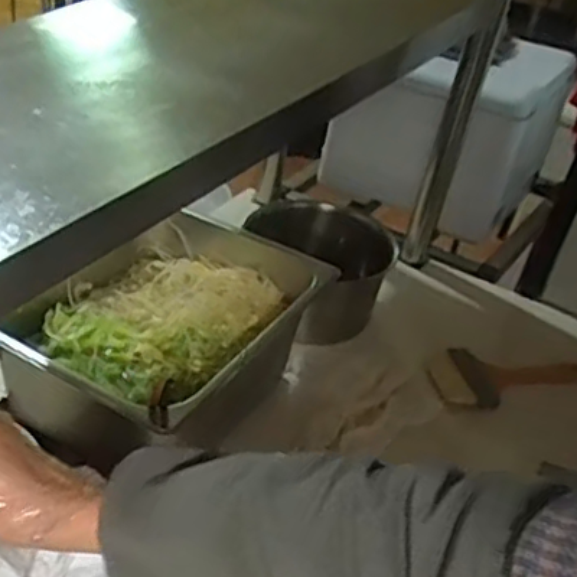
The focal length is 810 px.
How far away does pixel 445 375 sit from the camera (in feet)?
3.286

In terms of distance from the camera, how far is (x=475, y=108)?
1.170 meters

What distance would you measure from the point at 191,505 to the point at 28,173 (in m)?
0.233

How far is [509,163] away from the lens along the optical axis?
4.458 feet

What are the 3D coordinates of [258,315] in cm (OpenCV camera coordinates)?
(-3.5, 3.0, 90.8)

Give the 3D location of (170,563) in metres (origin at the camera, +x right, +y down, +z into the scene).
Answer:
(-0.065, 0.154, 0.439)

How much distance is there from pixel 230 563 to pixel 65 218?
0.715ft

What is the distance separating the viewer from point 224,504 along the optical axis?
43.5cm

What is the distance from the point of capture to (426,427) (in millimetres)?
952

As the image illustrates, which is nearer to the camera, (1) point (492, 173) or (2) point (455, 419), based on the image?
(2) point (455, 419)

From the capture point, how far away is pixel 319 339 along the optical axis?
1034 millimetres

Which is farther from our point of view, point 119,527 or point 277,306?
point 277,306

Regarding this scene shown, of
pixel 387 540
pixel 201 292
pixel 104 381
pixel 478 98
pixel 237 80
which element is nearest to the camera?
pixel 387 540

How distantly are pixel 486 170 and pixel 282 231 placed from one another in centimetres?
38.8

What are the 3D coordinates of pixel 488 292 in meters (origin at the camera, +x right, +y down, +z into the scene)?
(0.275, 0.008, 1.204)

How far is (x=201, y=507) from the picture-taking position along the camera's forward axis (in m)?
0.435

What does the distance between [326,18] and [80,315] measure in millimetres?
539

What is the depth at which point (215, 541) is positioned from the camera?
1.425 ft

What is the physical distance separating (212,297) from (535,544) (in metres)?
0.578

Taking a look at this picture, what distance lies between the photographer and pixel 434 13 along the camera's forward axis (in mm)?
1164

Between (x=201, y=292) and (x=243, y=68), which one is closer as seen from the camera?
(x=201, y=292)

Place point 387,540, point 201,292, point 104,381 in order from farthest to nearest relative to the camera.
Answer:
point 201,292 > point 104,381 > point 387,540

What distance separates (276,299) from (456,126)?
1.388 ft
